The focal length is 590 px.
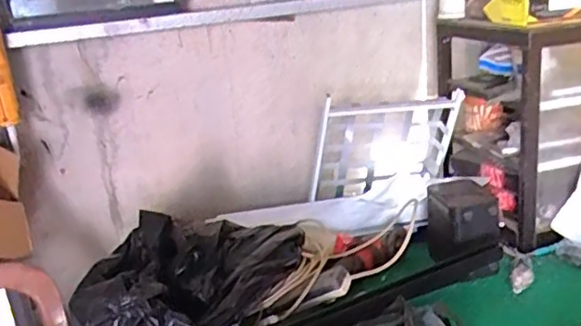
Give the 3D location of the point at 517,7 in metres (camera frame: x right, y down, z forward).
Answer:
(0.509, -0.348, 1.302)

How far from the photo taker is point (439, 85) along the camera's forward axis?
166.0 centimetres

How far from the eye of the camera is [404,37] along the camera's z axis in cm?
165.6

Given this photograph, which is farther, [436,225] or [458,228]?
[436,225]

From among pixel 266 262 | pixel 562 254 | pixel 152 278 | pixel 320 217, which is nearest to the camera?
pixel 152 278

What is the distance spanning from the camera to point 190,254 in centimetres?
115.9

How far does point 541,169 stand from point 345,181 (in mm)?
517

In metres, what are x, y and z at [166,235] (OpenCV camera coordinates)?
(-0.243, 0.143, 1.167)

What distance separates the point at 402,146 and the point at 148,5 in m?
0.755

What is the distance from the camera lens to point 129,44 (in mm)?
1382

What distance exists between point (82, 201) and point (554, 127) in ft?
3.796

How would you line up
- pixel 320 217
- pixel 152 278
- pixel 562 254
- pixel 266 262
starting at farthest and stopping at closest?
pixel 320 217 → pixel 562 254 → pixel 266 262 → pixel 152 278

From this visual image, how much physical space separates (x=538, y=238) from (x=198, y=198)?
860 millimetres

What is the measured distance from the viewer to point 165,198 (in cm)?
155.9

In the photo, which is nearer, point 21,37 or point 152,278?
point 152,278

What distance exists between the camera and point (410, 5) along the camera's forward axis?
1619 millimetres

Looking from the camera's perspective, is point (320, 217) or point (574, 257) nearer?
point (574, 257)

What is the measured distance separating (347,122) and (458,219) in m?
0.427

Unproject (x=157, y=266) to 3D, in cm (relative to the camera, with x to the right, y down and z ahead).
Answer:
(-24.8, 19.2, 110.6)

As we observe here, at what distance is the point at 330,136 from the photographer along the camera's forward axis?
61.62 inches

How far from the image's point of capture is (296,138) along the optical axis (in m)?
1.604

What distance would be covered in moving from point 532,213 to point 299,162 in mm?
607

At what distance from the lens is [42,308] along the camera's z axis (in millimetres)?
1259
